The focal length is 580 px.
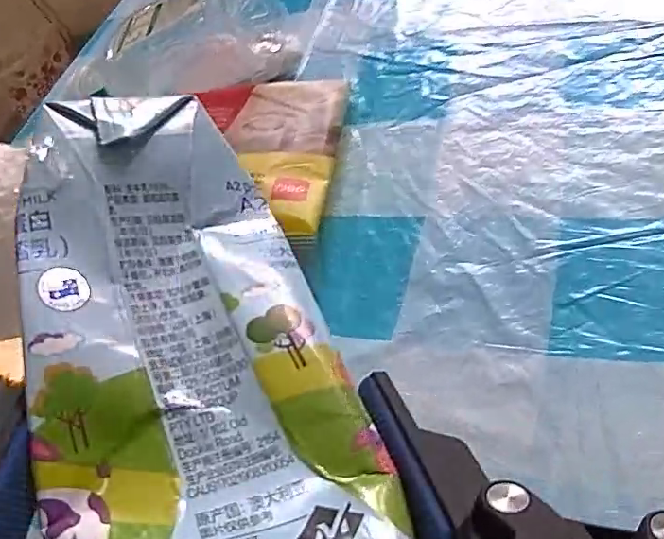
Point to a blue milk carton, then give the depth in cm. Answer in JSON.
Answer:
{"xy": [182, 328], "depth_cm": 10.2}

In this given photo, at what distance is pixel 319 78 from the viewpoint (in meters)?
0.312

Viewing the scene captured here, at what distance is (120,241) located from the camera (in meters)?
0.109

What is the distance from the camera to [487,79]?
0.263 metres

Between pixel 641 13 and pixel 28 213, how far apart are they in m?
0.289

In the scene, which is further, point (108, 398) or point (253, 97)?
point (253, 97)

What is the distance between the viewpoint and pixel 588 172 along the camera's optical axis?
0.698ft

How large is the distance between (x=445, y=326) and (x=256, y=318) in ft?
0.357

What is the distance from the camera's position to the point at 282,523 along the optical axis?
0.083 meters

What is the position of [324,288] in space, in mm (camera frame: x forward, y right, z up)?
(230, -3, -8)

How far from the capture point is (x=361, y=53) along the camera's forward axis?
0.312 metres

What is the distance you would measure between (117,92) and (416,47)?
0.182 m

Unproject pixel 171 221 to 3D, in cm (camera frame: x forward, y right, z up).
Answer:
(11.5, -3.2, 1.0)

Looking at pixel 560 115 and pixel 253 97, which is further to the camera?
pixel 253 97

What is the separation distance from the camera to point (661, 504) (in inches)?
5.37

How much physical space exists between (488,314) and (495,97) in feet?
0.367

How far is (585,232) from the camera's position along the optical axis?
199mm

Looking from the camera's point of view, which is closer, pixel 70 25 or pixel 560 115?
pixel 560 115
